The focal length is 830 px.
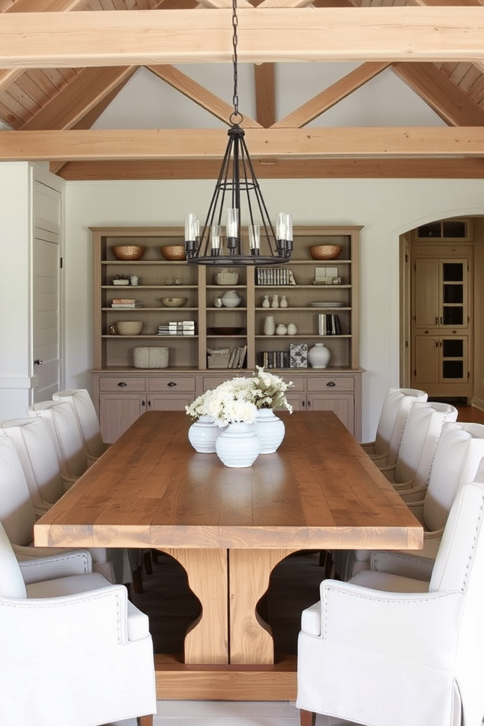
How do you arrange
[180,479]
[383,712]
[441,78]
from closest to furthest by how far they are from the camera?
[383,712]
[180,479]
[441,78]

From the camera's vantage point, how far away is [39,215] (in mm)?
6743

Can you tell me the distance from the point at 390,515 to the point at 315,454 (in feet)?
3.70

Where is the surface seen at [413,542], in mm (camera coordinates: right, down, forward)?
(536, 558, 2652)

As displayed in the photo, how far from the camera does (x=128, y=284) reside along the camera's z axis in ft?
24.6

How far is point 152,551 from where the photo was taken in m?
4.74

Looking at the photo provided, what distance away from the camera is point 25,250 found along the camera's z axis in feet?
20.8

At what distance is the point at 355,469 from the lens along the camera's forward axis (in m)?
3.56

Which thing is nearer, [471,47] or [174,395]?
[471,47]

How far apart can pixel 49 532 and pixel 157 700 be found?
828mm

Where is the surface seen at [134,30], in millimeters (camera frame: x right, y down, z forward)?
(-493, -1527, 3741)

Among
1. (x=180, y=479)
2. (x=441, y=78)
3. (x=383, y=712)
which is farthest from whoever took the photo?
(x=441, y=78)

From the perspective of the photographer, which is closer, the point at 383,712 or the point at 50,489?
the point at 383,712

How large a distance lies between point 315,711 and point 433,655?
1.48 ft

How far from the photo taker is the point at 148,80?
718 cm

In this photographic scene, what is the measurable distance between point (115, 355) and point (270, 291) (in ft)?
5.19

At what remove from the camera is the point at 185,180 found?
746 centimetres

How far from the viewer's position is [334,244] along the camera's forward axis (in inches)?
303

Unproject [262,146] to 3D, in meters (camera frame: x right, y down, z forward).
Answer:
(0.15, -1.54, 5.85)

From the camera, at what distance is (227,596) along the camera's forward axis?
3.06m

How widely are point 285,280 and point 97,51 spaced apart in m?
3.94

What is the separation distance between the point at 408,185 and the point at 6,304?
12.2 feet
